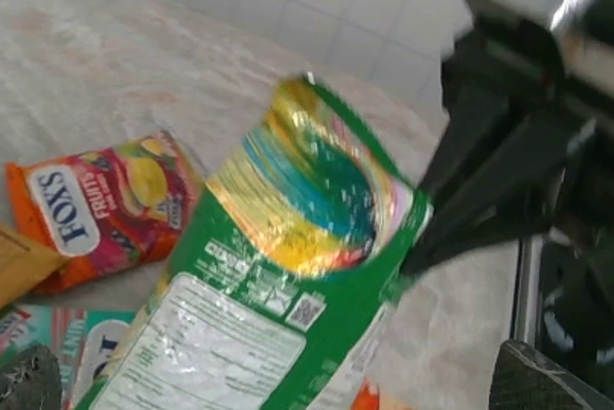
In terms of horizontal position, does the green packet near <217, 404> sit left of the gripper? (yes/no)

yes

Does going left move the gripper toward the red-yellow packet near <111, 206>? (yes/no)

yes

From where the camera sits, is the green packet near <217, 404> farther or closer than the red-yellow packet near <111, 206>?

closer

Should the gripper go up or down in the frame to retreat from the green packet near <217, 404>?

up

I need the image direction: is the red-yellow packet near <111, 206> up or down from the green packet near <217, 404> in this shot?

up

